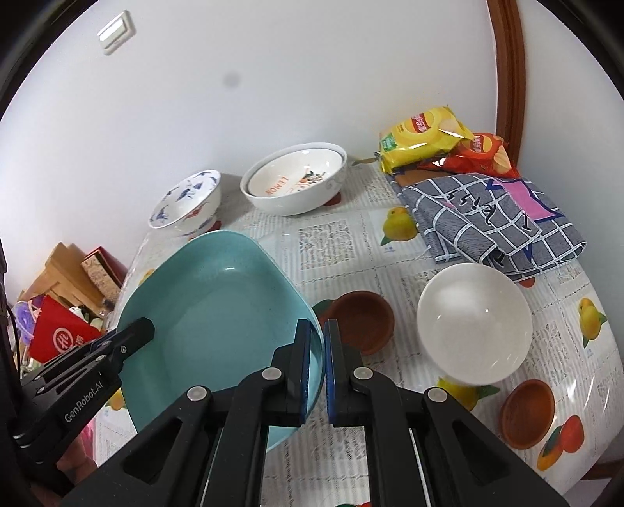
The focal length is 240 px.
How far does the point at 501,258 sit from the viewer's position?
23.7cm

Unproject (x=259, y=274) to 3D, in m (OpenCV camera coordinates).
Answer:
(-0.037, 0.006, 0.152)

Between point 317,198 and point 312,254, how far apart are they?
8.9cm

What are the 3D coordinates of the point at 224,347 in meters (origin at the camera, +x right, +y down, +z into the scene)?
(-0.059, 0.052, 0.139)

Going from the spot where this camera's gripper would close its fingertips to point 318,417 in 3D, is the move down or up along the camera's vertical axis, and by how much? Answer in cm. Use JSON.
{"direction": "down", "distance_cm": 11.6}

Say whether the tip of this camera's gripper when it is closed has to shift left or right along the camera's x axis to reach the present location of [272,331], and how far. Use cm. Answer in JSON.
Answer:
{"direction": "left", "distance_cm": 2.7}

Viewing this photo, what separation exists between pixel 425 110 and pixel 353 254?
38.3 centimetres

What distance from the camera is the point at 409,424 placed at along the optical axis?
6.1 cm

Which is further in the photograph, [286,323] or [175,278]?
[175,278]

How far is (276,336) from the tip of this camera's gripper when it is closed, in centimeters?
2.6

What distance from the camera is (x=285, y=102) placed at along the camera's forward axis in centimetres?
39.4

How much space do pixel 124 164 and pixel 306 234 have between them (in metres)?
0.516

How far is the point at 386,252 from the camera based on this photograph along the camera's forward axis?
0.316m

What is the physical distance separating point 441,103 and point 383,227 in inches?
13.93

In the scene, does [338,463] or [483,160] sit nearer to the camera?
[338,463]

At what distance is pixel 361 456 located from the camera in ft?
0.566

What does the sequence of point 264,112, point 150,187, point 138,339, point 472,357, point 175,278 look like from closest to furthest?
point 138,339 → point 175,278 → point 472,357 → point 264,112 → point 150,187

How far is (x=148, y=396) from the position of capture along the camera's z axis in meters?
0.117

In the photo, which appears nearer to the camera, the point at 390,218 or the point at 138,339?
the point at 138,339

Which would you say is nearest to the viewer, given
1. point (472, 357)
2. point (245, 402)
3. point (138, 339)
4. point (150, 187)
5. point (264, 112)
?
point (245, 402)

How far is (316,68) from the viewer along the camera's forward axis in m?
0.343

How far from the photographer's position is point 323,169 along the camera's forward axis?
0.445m

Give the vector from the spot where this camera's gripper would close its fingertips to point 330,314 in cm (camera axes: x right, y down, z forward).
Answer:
(1.3, 1.5, 12.0)

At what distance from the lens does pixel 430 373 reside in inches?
8.21

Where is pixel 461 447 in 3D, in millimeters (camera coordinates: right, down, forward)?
(43, 54, 46)

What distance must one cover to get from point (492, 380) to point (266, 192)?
453 mm

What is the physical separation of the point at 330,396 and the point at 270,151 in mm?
506
